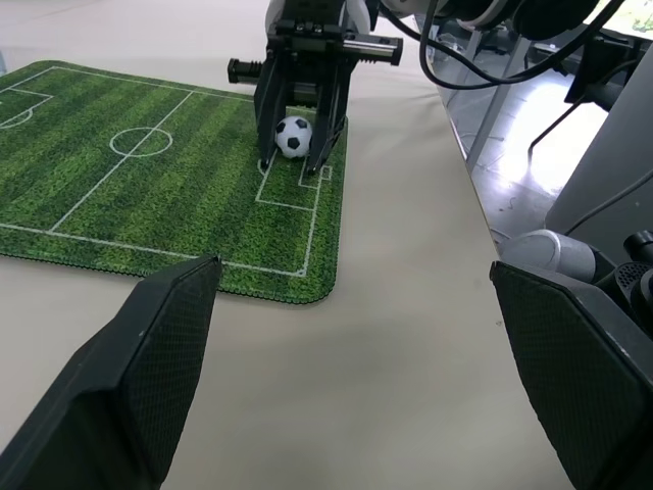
### What's the camera depth reading for the soccer ball? Measure in centimeters. Number only.
22.3

### What's the grasp width for the soccer ball? Measure in centimeters. Number only.
1.9

